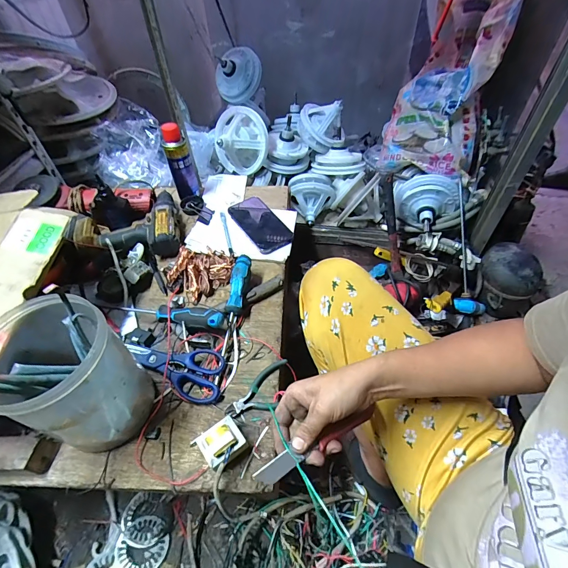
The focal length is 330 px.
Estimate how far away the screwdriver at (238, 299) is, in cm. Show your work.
Opposite edges: (245, 255), (224, 356)
True size parallel to the image plane ~ 17.3 cm
Size in the image = sqrt((245 - 224)**2 + (356 - 255)**2) = 103 px
Distance = focal length * true size / size in the image = 330 * 17.3 / 103 = 55.4 cm
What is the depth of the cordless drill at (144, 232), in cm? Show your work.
Opposite edges: (66, 238), (176, 207)
True size parallel to the image plane ~ 23.6 cm
Size in the image = sqrt((176 - 66)**2 + (238 - 207)**2) = 114 px
Distance = focal length * true size / size in the image = 330 * 23.6 / 114 = 68.3 cm
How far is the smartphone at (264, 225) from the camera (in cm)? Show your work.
Opposite edges: (242, 201), (282, 247)
True size parallel to the image plane ~ 12.9 cm
Size in the image = sqrt((282 - 242)**2 + (247 - 201)**2) = 61 px
Distance = focal length * true size / size in the image = 330 * 12.9 / 61 = 69.8 cm
